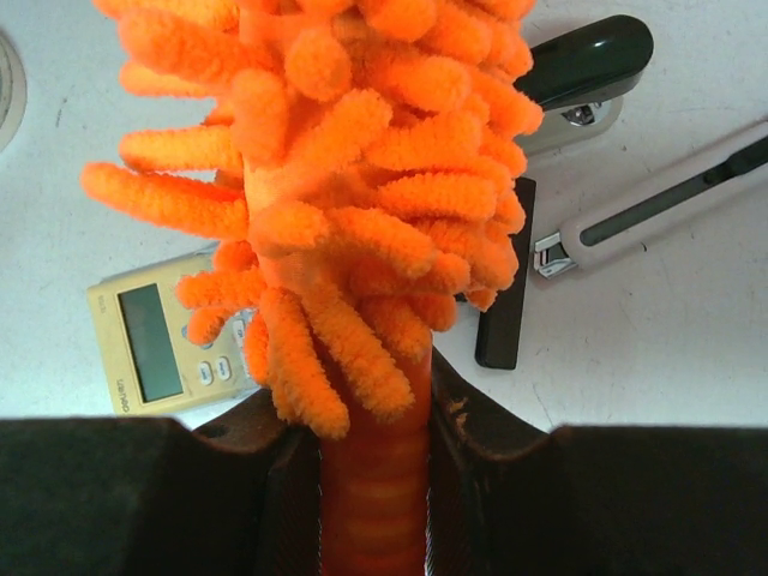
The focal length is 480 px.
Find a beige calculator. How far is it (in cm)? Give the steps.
Pixel: (161, 372)
Endpoints: (158, 264), (193, 404)
Size in pixels = sqrt((193 - 158)**2 + (404 - 264)**2) = 144 px
Real size ~ 7.6 cm
Depth = focal length * real size / size in pixels = 480 * 7.6 / 144 = 25.3 cm
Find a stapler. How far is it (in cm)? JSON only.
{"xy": [582, 75], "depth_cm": 19.8}
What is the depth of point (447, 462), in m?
0.07
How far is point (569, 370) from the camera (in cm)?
24.8
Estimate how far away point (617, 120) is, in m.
0.25
